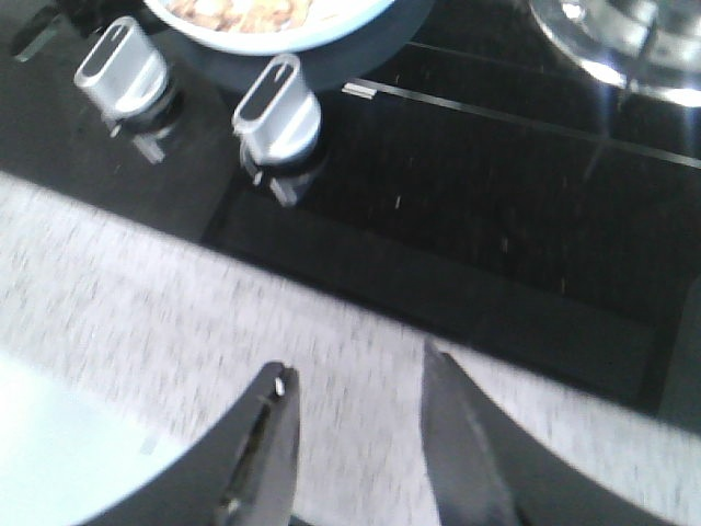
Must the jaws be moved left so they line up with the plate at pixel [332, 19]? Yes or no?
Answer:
Yes.
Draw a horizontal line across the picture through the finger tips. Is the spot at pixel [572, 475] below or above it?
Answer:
The spot at pixel [572, 475] appears below the finger tips in the picture.
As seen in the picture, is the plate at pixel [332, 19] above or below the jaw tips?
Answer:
The plate at pixel [332, 19] appears above the jaw tips in the picture.
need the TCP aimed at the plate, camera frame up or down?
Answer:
Camera frame says up.
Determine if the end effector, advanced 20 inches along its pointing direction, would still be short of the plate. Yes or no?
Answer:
No.
